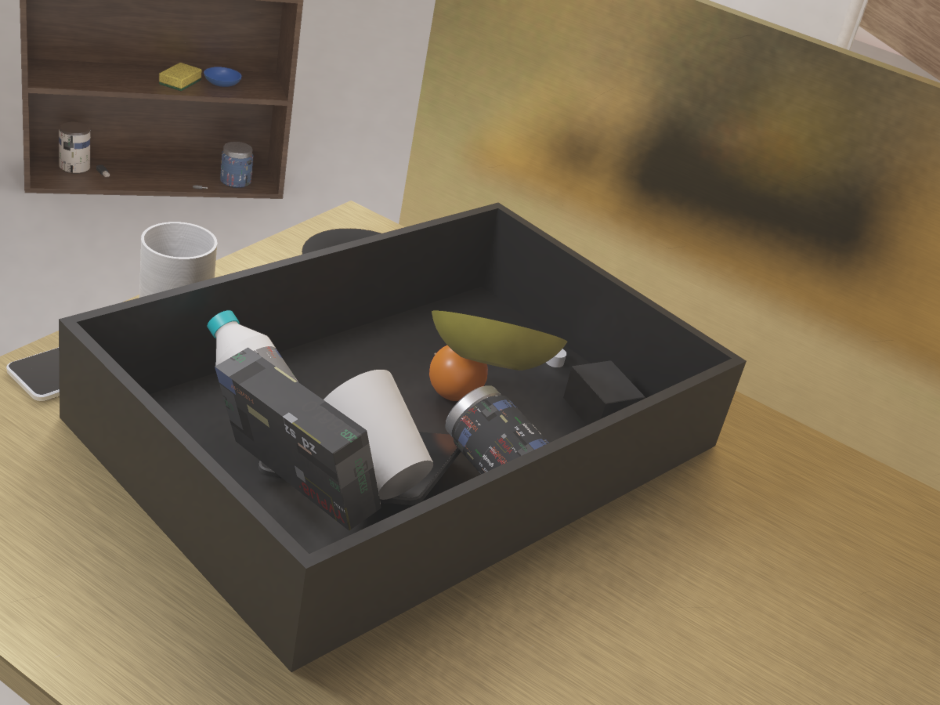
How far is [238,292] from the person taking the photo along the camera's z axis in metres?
1.30

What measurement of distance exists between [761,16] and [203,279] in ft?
6.51

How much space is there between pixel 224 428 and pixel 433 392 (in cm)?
24.7

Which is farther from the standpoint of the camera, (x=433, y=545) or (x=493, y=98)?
(x=493, y=98)

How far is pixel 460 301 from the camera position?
155.8 centimetres

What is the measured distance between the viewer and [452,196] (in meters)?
1.83

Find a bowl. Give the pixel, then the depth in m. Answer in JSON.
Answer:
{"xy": [496, 341], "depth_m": 1.236}

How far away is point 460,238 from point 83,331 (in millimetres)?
520

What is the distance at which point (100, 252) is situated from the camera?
9.067ft

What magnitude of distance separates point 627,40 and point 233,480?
2.821ft

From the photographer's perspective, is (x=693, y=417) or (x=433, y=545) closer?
(x=433, y=545)

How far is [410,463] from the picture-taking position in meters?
1.11

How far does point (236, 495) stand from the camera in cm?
100.4

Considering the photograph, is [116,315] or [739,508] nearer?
[116,315]

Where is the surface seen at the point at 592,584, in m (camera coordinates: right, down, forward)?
(0.118, 0.224, 1.167)

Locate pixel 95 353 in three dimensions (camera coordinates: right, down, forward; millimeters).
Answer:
(-350, 1, 1131)

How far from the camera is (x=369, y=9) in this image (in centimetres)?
450.2

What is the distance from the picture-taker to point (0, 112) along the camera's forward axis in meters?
3.26
